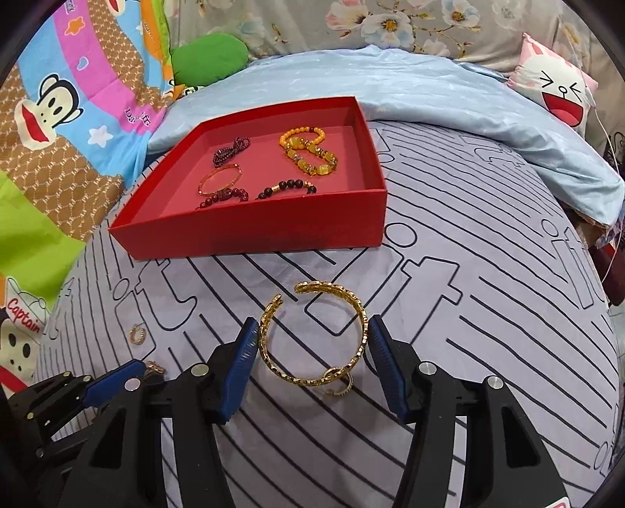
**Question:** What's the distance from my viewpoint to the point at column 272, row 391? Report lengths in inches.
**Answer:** 4.9

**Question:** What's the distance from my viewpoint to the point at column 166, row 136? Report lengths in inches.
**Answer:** 14.0

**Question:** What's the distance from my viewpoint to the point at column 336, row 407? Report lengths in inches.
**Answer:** 4.5

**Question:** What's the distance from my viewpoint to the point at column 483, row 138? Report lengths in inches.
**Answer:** 10.9

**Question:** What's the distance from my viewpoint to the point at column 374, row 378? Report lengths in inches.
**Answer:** 4.8

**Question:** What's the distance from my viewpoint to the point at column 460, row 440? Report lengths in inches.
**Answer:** 3.5

